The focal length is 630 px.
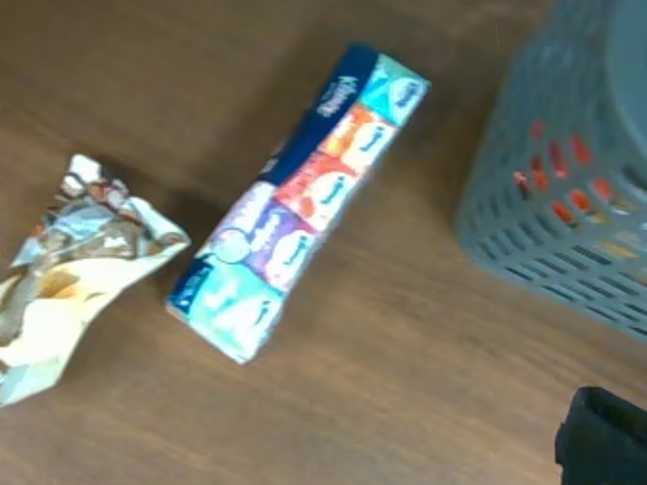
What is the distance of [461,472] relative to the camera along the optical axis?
501mm

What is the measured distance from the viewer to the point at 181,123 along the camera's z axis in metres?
0.517

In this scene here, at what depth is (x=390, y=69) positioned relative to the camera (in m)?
0.502

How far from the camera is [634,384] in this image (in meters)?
0.554

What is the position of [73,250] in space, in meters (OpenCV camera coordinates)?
(-0.174, 0.006, 0.418)

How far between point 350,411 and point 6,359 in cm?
25.3

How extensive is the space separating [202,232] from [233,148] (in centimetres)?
7.9

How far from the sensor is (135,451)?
44.7 cm

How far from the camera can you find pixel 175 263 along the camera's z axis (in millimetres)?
486

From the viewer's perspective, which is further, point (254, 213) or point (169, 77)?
point (169, 77)

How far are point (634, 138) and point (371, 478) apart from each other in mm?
319

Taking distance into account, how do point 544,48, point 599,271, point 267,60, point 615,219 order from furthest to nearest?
point 267,60 > point 544,48 > point 599,271 > point 615,219

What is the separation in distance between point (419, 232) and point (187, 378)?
0.745 feet

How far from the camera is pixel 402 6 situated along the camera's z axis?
1.960ft

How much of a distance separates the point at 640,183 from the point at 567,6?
0.612 feet

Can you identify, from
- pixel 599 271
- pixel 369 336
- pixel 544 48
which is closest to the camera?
pixel 599 271

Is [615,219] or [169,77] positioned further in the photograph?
[169,77]

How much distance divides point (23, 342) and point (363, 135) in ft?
0.936

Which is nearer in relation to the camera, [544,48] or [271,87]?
[544,48]

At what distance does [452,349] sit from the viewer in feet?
1.718

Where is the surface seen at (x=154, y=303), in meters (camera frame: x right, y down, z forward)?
(-0.132, 0.048, 0.475)

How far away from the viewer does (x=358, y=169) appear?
0.476 metres

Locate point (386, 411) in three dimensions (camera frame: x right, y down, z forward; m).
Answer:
(0.047, 0.130, 0.498)
